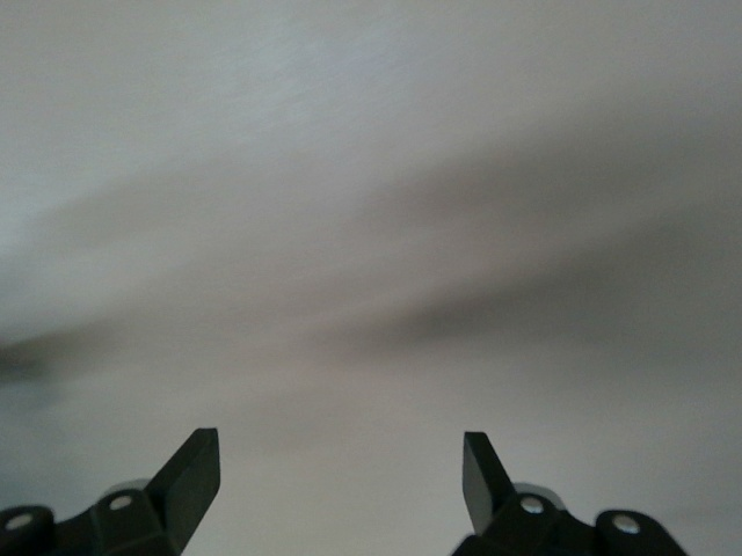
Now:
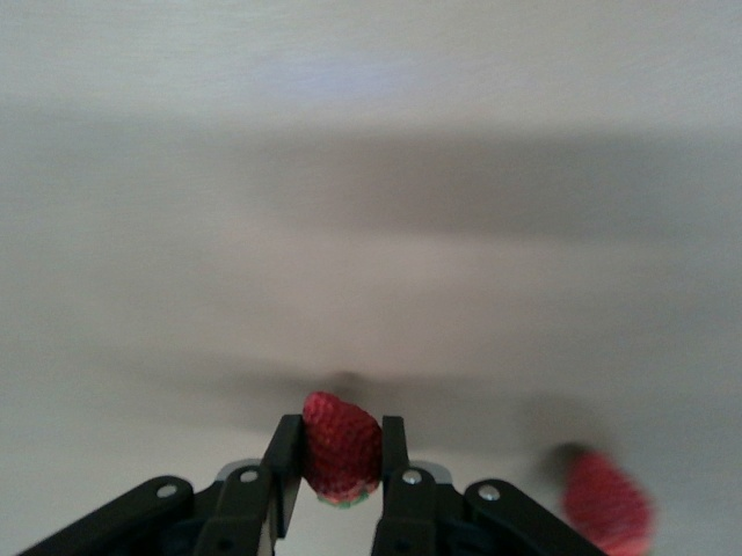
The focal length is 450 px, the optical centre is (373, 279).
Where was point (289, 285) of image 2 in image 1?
out of view
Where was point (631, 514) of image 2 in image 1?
out of view
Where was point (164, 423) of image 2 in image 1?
out of view
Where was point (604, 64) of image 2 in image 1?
out of view
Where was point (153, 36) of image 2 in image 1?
out of view
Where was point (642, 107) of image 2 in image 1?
out of view
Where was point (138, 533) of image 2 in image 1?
on the gripper
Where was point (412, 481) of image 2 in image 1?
on the gripper
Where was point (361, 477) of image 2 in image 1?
moved
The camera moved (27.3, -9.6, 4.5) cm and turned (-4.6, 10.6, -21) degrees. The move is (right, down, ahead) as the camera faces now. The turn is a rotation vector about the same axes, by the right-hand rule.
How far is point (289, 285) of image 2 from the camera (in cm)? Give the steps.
In image 1: out of view, so can't triangulate
Depth by eye: about 15.8 cm
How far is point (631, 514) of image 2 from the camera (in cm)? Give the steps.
In image 1: out of view, so can't triangulate
Depth by eye: about 15.7 cm
